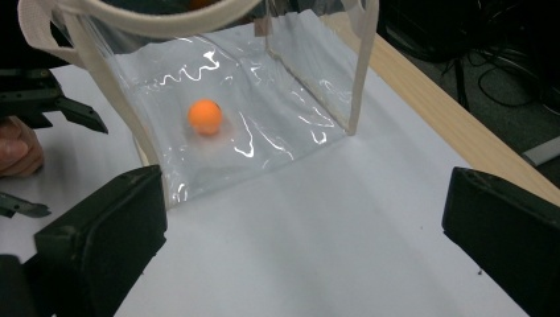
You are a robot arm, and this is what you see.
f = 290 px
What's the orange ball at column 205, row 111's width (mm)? about 39mm
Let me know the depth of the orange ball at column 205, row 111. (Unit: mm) about 339mm
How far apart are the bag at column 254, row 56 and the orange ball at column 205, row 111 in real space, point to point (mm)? about 155mm
